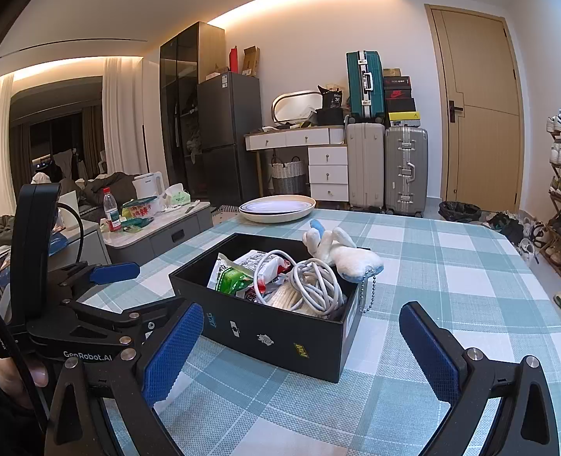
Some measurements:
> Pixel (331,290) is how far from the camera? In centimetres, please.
17.0 centimetres.
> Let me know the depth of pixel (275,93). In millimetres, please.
2332 millimetres.
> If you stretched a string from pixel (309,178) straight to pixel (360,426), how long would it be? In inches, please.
79.7 inches.
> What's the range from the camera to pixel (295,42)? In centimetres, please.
198.6 centimetres.
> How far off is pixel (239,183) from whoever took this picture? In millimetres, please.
2377 millimetres.
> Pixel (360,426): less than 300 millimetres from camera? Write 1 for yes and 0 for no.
1
